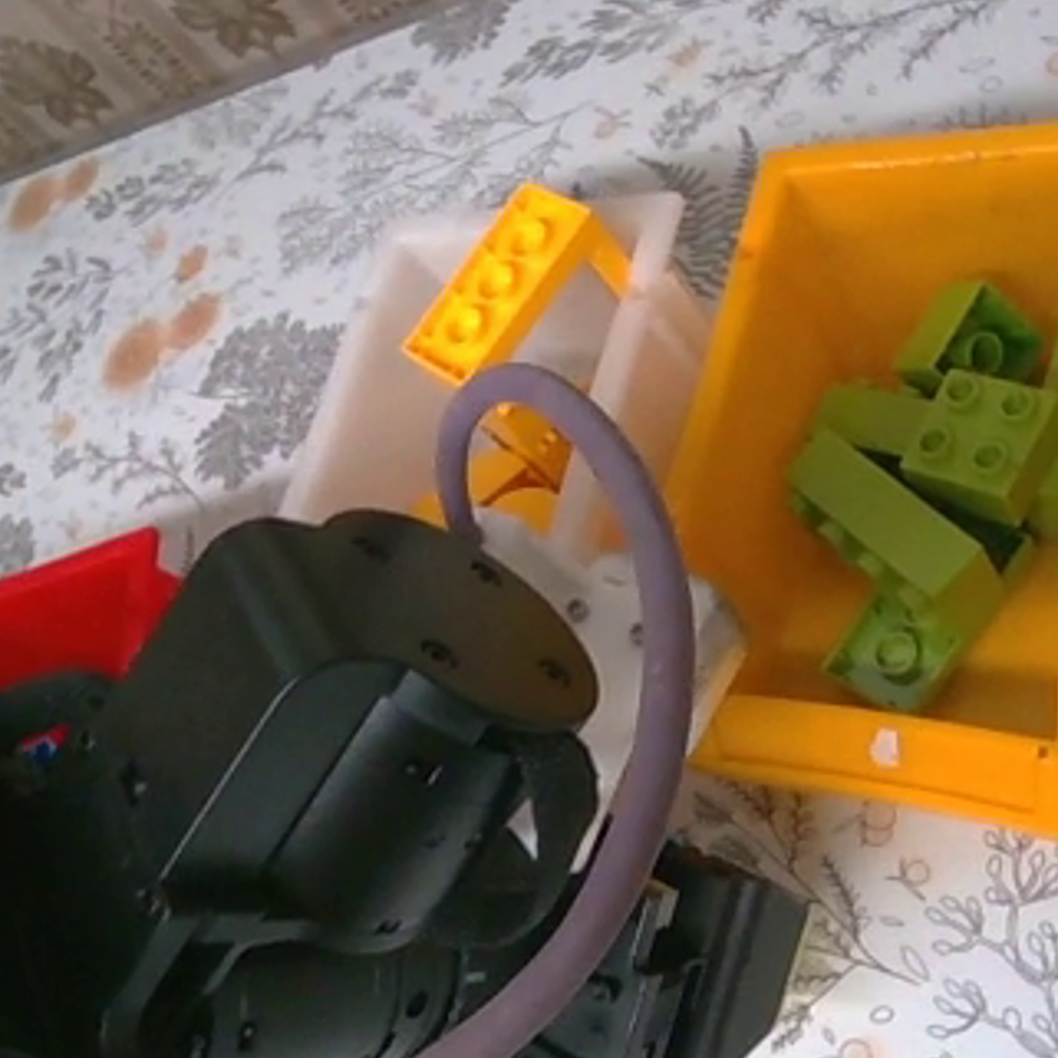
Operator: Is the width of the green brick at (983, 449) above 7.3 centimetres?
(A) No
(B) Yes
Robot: (A)
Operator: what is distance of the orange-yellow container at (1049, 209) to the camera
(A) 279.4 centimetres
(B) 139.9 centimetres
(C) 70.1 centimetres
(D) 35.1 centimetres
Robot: (D)
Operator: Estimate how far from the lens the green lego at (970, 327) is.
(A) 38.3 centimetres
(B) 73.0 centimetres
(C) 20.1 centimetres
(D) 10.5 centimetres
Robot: (A)
